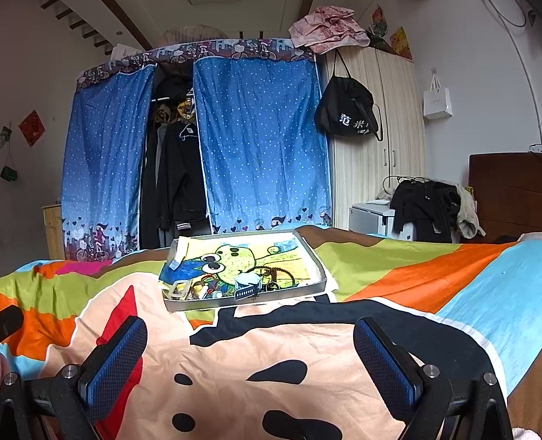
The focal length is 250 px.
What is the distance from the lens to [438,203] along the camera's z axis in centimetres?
87.6

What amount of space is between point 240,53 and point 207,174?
74.7 centimetres

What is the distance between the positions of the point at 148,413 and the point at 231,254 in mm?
458

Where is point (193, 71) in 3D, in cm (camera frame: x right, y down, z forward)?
(-40.8, -84.9, 115.7)

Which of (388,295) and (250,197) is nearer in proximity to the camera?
(388,295)

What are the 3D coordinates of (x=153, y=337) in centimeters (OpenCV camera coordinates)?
(-22.4, 22.2, 39.7)

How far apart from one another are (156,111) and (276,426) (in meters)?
1.490

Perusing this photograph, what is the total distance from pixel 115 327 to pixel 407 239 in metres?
1.095

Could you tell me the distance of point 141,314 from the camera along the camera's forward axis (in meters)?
0.436

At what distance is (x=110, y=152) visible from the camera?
3.774 ft

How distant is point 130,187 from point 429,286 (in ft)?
4.406

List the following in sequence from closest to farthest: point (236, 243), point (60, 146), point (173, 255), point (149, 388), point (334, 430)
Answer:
point (334, 430), point (149, 388), point (173, 255), point (236, 243), point (60, 146)

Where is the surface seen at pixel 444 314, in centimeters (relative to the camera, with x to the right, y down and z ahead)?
(28.2, 13.8, 30.0)

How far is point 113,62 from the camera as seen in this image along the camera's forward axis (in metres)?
1.092

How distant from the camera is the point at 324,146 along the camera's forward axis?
128.5 cm

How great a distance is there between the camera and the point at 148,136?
1198 millimetres

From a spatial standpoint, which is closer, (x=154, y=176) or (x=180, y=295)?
(x=180, y=295)

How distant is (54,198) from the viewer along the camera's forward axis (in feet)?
6.397

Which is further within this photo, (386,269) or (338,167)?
(338,167)

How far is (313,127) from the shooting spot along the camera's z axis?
1.251 metres

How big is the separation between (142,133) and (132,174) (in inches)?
9.14

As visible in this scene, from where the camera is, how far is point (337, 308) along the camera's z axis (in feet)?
1.460

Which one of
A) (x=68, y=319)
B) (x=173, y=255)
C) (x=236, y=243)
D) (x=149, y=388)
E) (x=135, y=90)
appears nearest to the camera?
(x=149, y=388)
